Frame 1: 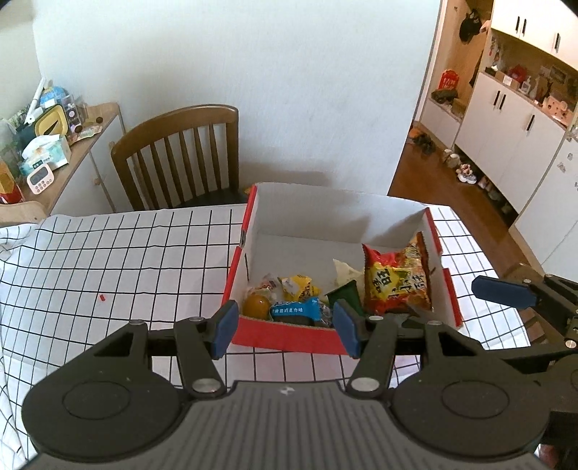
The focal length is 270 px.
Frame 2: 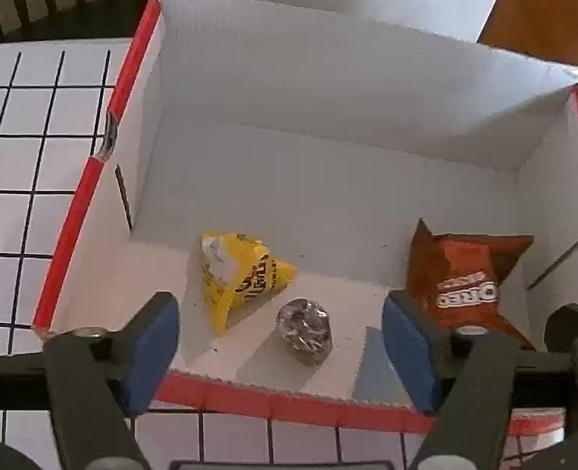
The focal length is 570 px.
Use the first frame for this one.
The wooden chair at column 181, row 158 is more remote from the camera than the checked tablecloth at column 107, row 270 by 0.490 meters.
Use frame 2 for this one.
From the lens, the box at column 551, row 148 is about 0.350 meters away.
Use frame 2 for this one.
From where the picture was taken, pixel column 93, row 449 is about 0.067 meters away.
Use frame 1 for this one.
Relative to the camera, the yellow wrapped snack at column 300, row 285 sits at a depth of 0.359 meters.
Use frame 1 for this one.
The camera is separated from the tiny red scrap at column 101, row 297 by 0.357 meters.
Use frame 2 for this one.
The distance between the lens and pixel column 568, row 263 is 0.311 meters.
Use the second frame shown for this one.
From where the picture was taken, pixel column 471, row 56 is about 0.321 meters away.
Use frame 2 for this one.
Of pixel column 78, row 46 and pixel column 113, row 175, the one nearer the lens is pixel column 113, row 175.
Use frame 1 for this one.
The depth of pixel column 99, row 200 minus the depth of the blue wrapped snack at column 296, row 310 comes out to 0.388 meters.
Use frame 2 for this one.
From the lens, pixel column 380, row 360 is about 0.330 meters away.
